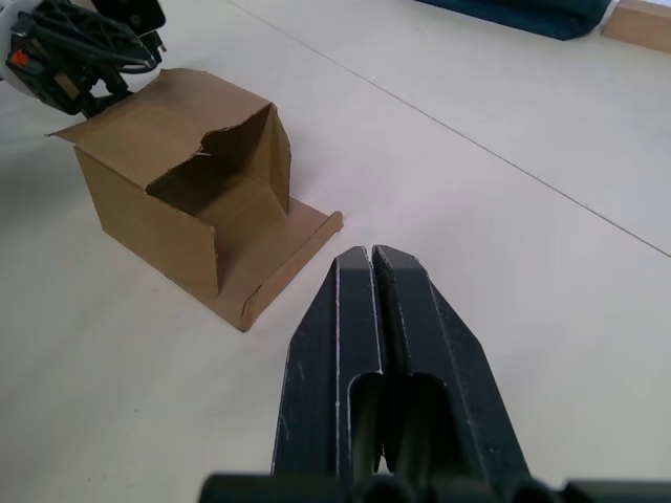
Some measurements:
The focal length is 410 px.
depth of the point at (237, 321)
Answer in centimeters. 23.1 centimeters
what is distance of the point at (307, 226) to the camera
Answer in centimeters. 28.1 centimeters
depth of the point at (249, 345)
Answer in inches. 8.9 inches
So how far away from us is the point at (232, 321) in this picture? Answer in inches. 9.2 inches
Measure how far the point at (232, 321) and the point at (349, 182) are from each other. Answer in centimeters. 14.0 centimeters
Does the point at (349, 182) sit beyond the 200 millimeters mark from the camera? Yes
